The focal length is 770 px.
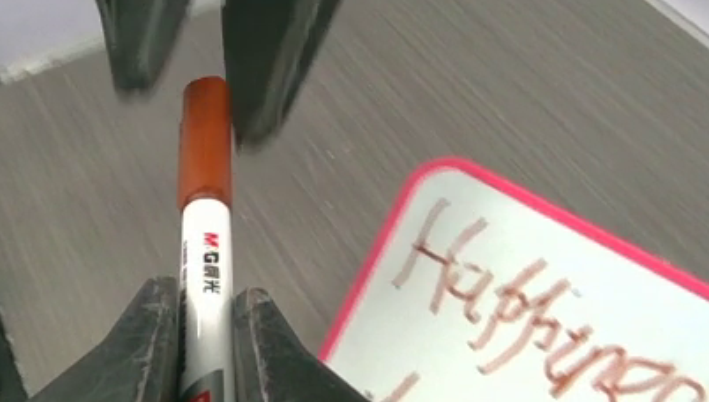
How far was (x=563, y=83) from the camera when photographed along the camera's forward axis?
76.5 cm

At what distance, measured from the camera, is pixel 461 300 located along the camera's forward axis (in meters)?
0.40

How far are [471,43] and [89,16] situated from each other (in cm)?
41.7

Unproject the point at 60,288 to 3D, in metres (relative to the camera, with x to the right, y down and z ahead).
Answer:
(-0.240, 0.072, 0.595)

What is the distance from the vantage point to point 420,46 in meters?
0.79

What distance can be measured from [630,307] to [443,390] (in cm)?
10.1

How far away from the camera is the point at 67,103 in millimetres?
719

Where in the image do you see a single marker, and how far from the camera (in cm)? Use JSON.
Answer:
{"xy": [203, 221], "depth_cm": 14.8}

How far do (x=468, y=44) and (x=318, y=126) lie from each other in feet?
0.61

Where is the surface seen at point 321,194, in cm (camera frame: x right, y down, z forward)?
(-3.1, -0.5, 66.7)

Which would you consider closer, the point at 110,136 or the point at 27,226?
the point at 27,226

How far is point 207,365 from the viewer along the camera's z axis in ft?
0.40

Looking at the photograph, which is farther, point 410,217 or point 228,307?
point 410,217

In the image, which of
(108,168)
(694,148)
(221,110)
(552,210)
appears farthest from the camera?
(694,148)

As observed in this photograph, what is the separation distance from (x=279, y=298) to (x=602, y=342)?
0.29 meters

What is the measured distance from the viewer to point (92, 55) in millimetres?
759

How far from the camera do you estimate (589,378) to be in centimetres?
37.9

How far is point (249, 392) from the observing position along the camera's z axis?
9.5 cm
